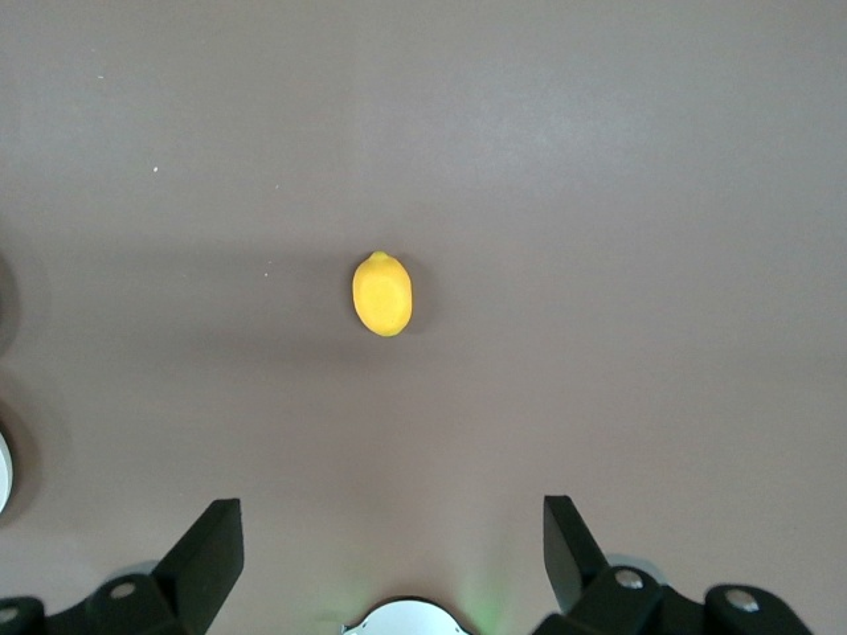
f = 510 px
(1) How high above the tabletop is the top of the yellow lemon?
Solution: Approx. 52 mm.
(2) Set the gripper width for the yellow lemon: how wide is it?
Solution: Approx. 61 mm.
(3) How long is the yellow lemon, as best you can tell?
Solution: Approx. 87 mm.
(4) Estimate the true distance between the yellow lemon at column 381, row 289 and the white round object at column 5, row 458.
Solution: Approx. 516 mm.
